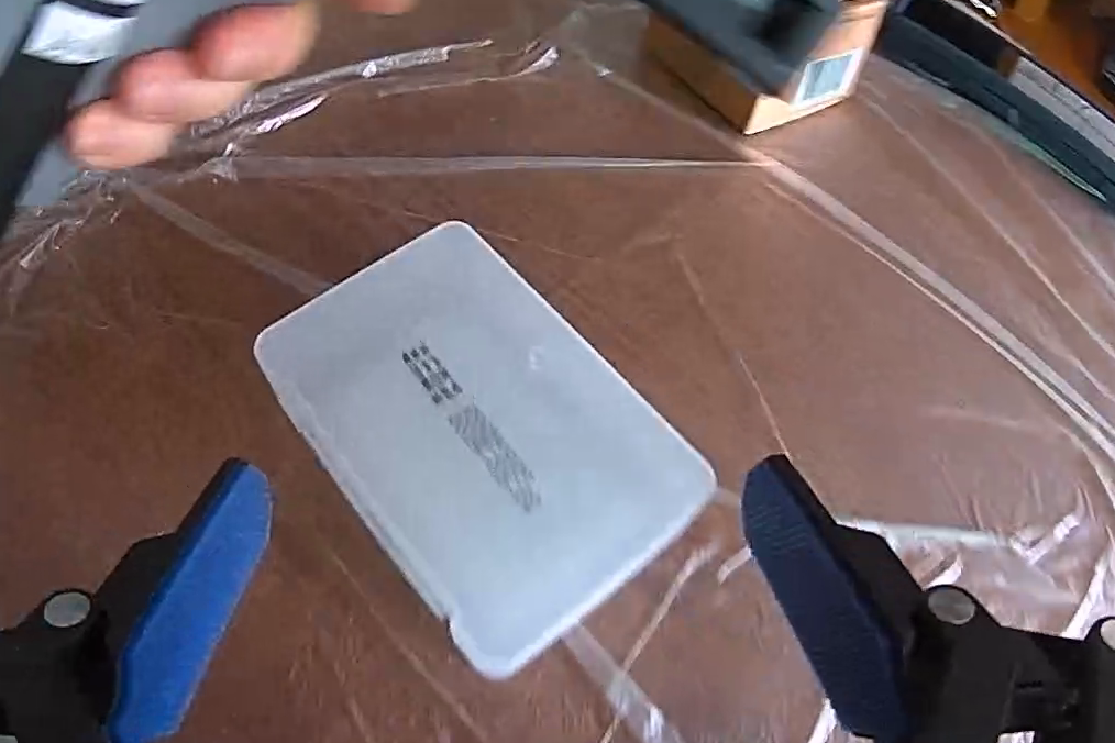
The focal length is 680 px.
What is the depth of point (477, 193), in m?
0.19
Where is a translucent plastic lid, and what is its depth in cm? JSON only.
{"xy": [490, 450], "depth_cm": 11.9}
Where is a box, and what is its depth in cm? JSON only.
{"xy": [839, 58], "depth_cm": 19.9}
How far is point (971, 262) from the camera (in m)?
0.18
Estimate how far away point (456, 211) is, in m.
0.18
